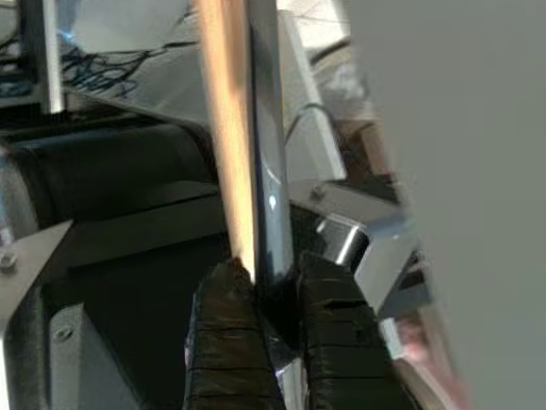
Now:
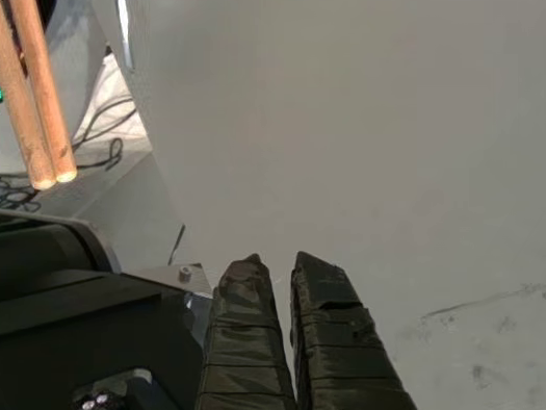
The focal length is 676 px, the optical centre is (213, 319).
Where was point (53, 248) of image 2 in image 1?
[169, 153]
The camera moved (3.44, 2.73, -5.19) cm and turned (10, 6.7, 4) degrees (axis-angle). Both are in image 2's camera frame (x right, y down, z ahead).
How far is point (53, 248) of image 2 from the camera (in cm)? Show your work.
In image 1: (169, 153)
Lens distortion: small
With the camera's turn undone = (169, 153) rotated by (-10, -6.7, -4) degrees = (83, 279)
Shift in y = 279 - 248 = 31 px
Pixels from centre = 279 - 319 = -40 px
Depth = (focal length * move down - pixels from centre * move ahead) / shift = (676 * 2.73 - (-40) * (-5.19)) / 31 = (1845.48 - 207.6) / 31 = 1637.88 / 31 = 52.8 cm
